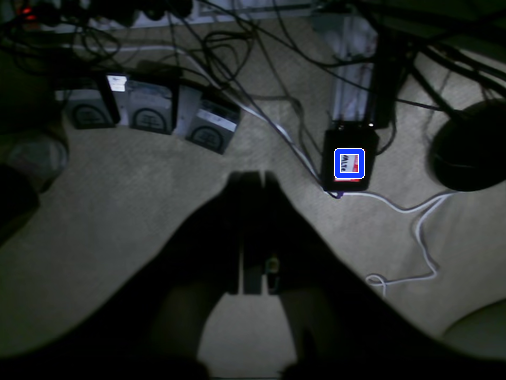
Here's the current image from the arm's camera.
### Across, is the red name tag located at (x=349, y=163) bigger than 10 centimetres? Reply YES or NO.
NO.

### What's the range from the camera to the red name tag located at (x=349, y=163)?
Around 57.4 centimetres.

